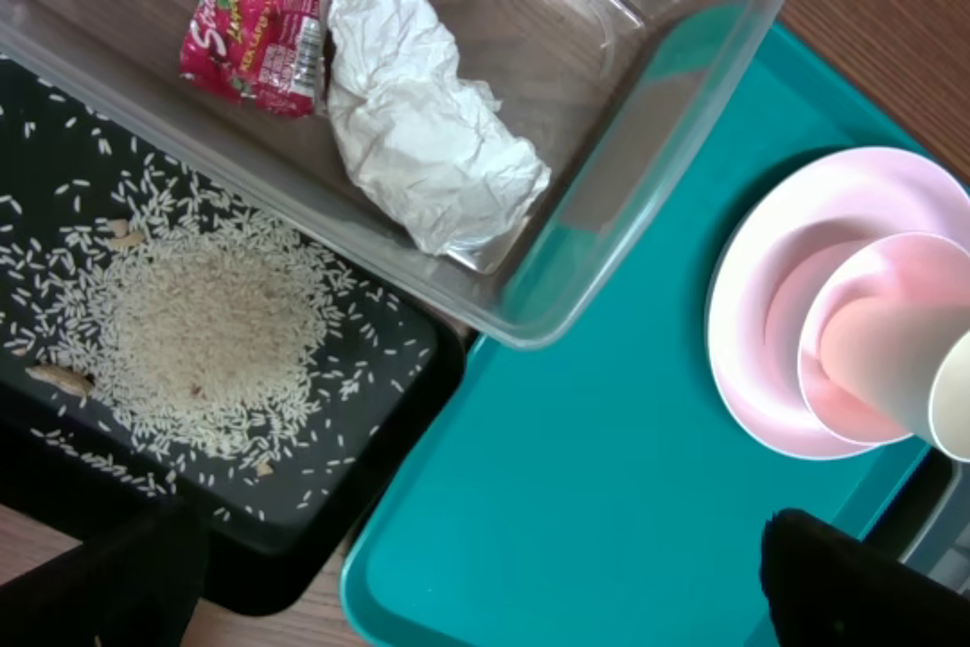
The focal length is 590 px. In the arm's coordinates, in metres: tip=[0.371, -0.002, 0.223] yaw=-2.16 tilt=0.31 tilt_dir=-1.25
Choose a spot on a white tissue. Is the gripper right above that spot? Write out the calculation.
White tissue: pixel (455, 177)
Spot straight below the gripper: (404, 298)
Error right in the image: about 0.021 m
Error up in the image: about 0.062 m
Image right, in the arm's axes = (cos(yaw), sin(yaw)) = (cos(-2.16), sin(-2.16)) = (-0.556, -0.831)
Image up, in the arm's axes = (-sin(yaw), cos(yaw)) = (0.831, -0.556)
Move = error right * image right + error up * image up = 0.021 * (-0.556, -0.831) + 0.062 * (0.831, -0.556) = (0.040, -0.052) m
Target = tip + move = (0.371, -0.002) + (0.040, -0.052) = (0.411, -0.054) m
Distance to move = sqrt(0.040^2 + (-0.052)^2) = 0.066 m
Lined up (within 0.02 m)? 0.066 >= 0.02, so no
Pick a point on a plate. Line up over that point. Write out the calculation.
Plate: pixel (873, 191)
Spot straight below the gripper: (404, 298)
Error right in the image: about 0.265 m
Error up in the image: about 0.061 m
Image right, in the arm's axes = (cos(yaw), sin(yaw)) = (cos(-2.16), sin(-2.16)) = (-0.556, -0.831)
Image up, in the arm's axes = (-sin(yaw), cos(yaw)) = (0.831, -0.556)
Move = error right * image right + error up * image up = 0.265 * (-0.556, -0.831) + 0.061 * (0.831, -0.556) = (-0.097, -0.254) m
Target = tip + move = (0.371, -0.002) + (-0.097, -0.254) = (0.274, -0.256) m
Distance to move = sqrt((-0.097)^2 + (-0.254)^2) = 0.272 m
Lined up before moving (within 0.02 m)? 0.272 >= 0.02, so no
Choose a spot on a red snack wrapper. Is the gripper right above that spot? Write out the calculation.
Red snack wrapper: pixel (252, 47)
Spot straight below the gripper: (404, 298)
Error right in the image: about -0.067 m
Error up in the image: about 0.118 m
Image right, in the arm's axes = (cos(yaw), sin(yaw)) = (cos(-2.16), sin(-2.16)) = (-0.556, -0.831)
Image up, in the arm's axes = (-sin(yaw), cos(yaw)) = (0.831, -0.556)
Move = error right * image right + error up * image up = -0.067 * (-0.556, -0.831) + 0.118 * (0.831, -0.556) = (0.135, -0.010) m
Target = tip + move = (0.371, -0.002) + (0.135, -0.010) = (0.506, -0.012) m
Distance to move = sqrt(0.135^2 + (-0.010)^2) = 0.135 m
Lined up (within 0.02 m)? 0.135 >= 0.02, so no
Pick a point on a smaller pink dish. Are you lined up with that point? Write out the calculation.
Smaller pink dish: pixel (913, 268)
Spot straight below the gripper: (404, 298)
Error right in the image: about 0.288 m
Error up in the image: about 0.018 m
Image right, in the arm's axes = (cos(yaw), sin(yaw)) = (cos(-2.16), sin(-2.16)) = (-0.556, -0.831)
Image up, in the arm's axes = (-sin(yaw), cos(yaw)) = (0.831, -0.556)
Move = error right * image right + error up * image up = 0.288 * (-0.556, -0.831) + 0.018 * (0.831, -0.556) = (-0.145, -0.249) m
Target = tip + move = (0.371, -0.002) + (-0.145, -0.249) = (0.226, -0.251) m
Distance to move = sqrt((-0.145)^2 + (-0.249)^2) = 0.288 m
Lined up (within 0.02 m)? 0.288 >= 0.02, so no
